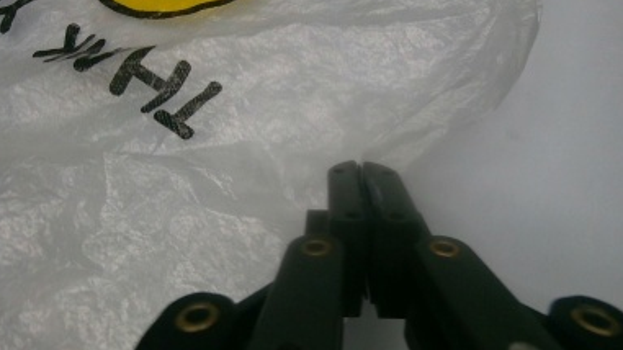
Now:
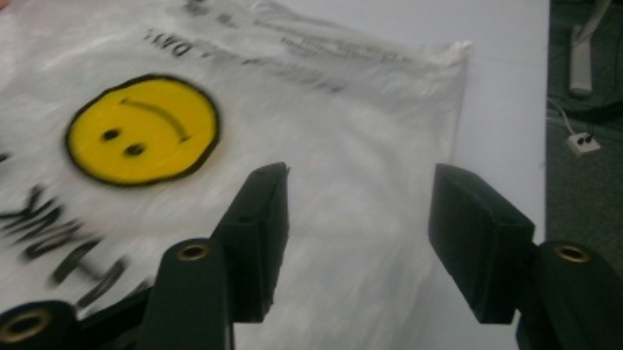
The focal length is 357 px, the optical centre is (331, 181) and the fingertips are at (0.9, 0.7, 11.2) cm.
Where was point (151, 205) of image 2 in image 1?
[198, 29]
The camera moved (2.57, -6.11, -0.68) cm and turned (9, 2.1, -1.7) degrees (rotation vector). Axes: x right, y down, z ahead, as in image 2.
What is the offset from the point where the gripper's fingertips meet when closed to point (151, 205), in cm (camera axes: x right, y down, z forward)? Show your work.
In image 1: (198, 29)
Lens distortion: small
Corrected for the turn = (198, 29) rotated by (-9, -2.1, 1.7) degrees = (194, 86)
Disparity in y = 86 - 205 = -119 px
Pixels from centre = 86 - 181 = -95 px
Depth = (focal length * move down - pixels from centre * move ahead) / disparity = (357 * (-6.11) - (-95) * (-0.68)) / (-119) = (-2181.27 - 64.6) / (-119) = -2245.87 / (-119) = 18.9 cm
Right of the camera = (x - centre x) * depth / focal length = (151 - 331) * 18.9 / 357 = -9.5 cm
Down from the camera = (y - centre y) * depth / focal length = (205 - 181) * 18.9 / 357 = 1.3 cm
From the fingertips = (right, down, depth) - fingertips = (-9.5, 1.3, 18.9) - (0.9, 0.7, 11.2) = (-10.4, 0.6, 7.7) cm
If I closed now, would that point be between the fingertips? no
